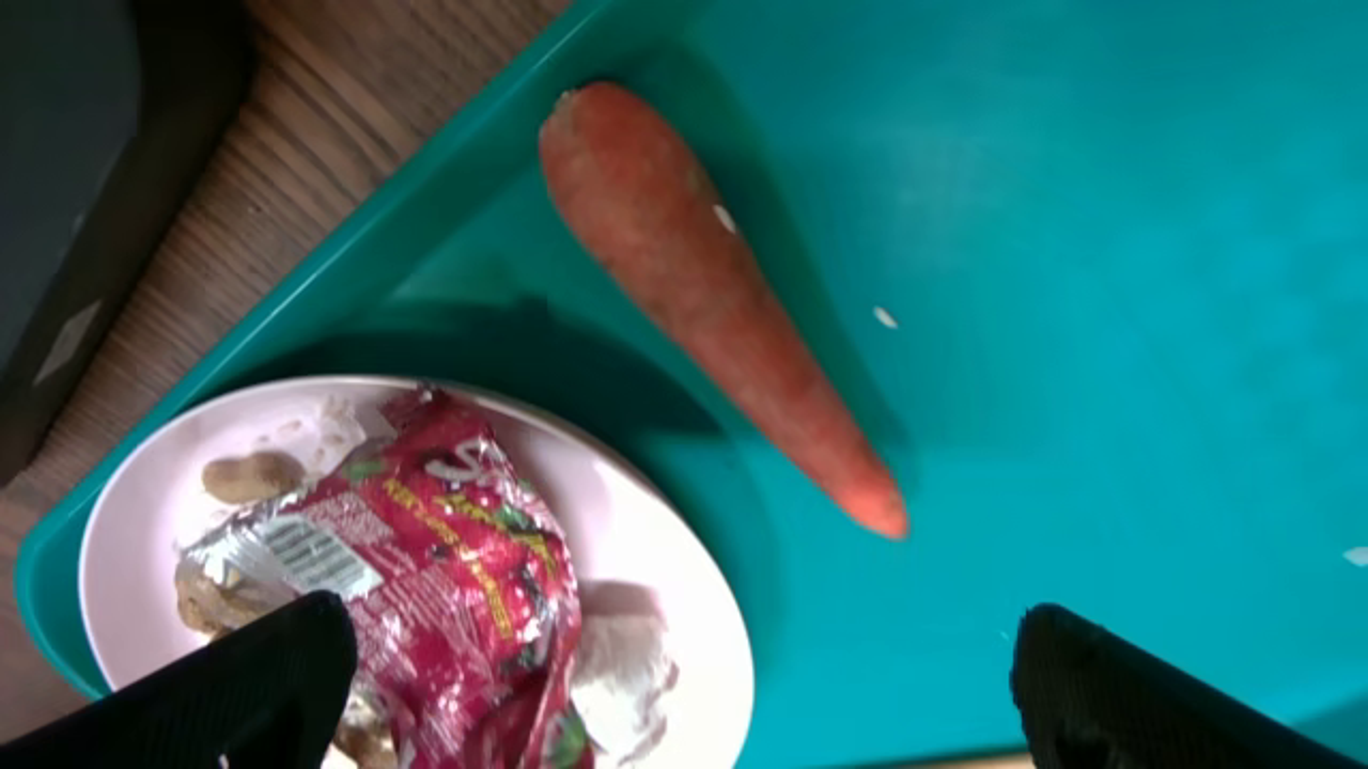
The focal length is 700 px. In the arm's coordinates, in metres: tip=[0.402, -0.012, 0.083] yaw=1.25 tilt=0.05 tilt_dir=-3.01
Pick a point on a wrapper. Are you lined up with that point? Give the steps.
Wrapper: pixel (420, 532)
Going straight down, the gripper lands at: (690, 380)
Gap right in the image ~ -0.065 m
Gap up in the image ~ -0.031 m
Image right, in the arm's axes = (cos(yaw), sin(yaw)) = (cos(1.25), sin(1.25)) = (0.315, 0.949)
Image up, in the arm's axes = (-sin(yaw), cos(yaw)) = (-0.949, 0.315)
Move = gap right * image right + gap up * image up = -0.065 * (0.315, 0.949) + (-0.031) * (-0.949, 0.315) = (0.009, -0.071) m
Target = tip + move = (0.402, -0.012) + (0.009, -0.071) = (0.411, -0.083) m
Length of the move = sqrt(0.009**2 + (-0.071)**2) = 0.072 m
Lined up (within 0.02 m)? 0.072 >= 0.02, so no
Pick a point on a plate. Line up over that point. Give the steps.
Plate: pixel (644, 562)
Going straight down, the gripper lands at: (690, 380)
Gap right in the image ~ -0.012 m
Gap up in the image ~ -0.047 m
Image right, in the arm's axes = (cos(yaw), sin(yaw)) = (cos(1.25), sin(1.25)) = (0.315, 0.949)
Image up, in the arm's axes = (-sin(yaw), cos(yaw)) = (-0.949, 0.315)
Move = gap right * image right + gap up * image up = -0.012 * (0.315, 0.949) + (-0.047) * (-0.949, 0.315) = (0.041, -0.026) m
Target = tip + move = (0.402, -0.012) + (0.041, -0.026) = (0.443, -0.038) m
Length of the move = sqrt(0.041**2 + (-0.026)**2) = 0.049 m
Lined up before the move (within 0.02 m)? 0.049 >= 0.02, so no
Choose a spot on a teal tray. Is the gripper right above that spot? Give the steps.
Teal tray: pixel (1056, 174)
Going straight down, the gripper lands at: (690, 380)
Gap right in the image ~ 0.080 m
Gap up in the image ~ 0.052 m
Image right, in the arm's axes = (cos(yaw), sin(yaw)) = (cos(1.25), sin(1.25)) = (0.315, 0.949)
Image up, in the arm's axes = (-sin(yaw), cos(yaw)) = (-0.949, 0.315)
Move = gap right * image right + gap up * image up = 0.080 * (0.315, 0.949) + 0.052 * (-0.949, 0.315) = (-0.024, 0.092) m
Target = tip + move = (0.402, -0.012) + (-0.024, 0.092) = (0.378, 0.080) m
Length of the move = sqrt((-0.024)**2 + 0.092**2) = 0.095 m
Lined up (within 0.02 m)? 0.095 >= 0.02, so no
